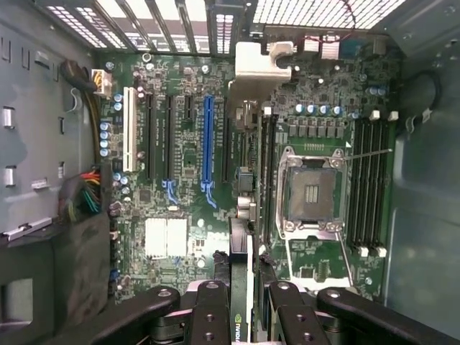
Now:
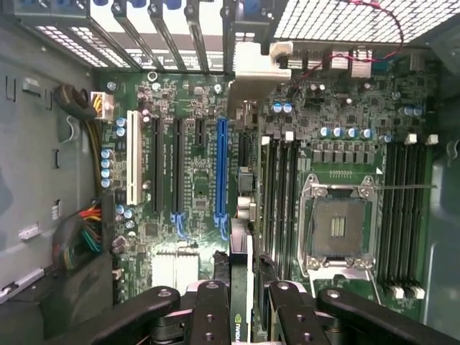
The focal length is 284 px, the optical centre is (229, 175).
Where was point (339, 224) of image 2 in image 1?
[313, 192]
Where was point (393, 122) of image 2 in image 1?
[361, 101]
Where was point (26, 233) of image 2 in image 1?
[37, 185]
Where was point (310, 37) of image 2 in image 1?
[284, 23]
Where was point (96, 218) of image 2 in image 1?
[96, 181]
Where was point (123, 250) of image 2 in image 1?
[119, 214]
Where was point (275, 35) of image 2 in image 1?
[254, 20]
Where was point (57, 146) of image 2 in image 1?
[62, 115]
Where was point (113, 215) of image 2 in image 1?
[110, 181]
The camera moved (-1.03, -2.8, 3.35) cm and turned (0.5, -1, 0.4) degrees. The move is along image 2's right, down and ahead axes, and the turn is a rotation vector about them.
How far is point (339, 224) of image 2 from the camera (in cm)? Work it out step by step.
In image 1: (313, 192)
Lens distortion: small
With the camera's turn undone = (313, 192) rotated by (-0.5, 1, -0.4) degrees = (319, 194)
Shift in y = 194 - 224 = -30 px
Pixels from centre = 194 - 175 = 19 px
Depth = (focal length · move down - pixels from centre · move ahead) / shift = (284 · (-2.8) - 19 · 3.35) / (-30) = (-795.2 - 63.65) / (-30) = -858.85 / (-30) = 28.6 cm
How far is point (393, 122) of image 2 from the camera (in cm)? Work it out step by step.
In image 1: (361, 101)
Lens distortion: small
With the camera's turn undone = (361, 101) rotated by (-0.5, 1, -0.4) degrees = (366, 102)
Shift in x = 366 - 393 = -27 px
Pixels from centre = 366 - 229 = 137 px
Depth = (focal length · move right - pixels from centre · move ahead) / shift = (284 · (-1.03) - 137 · 3.35) / (-27) = (-292.52 - 458.95) / (-27) = -751.47 / (-27) = 27.8 cm
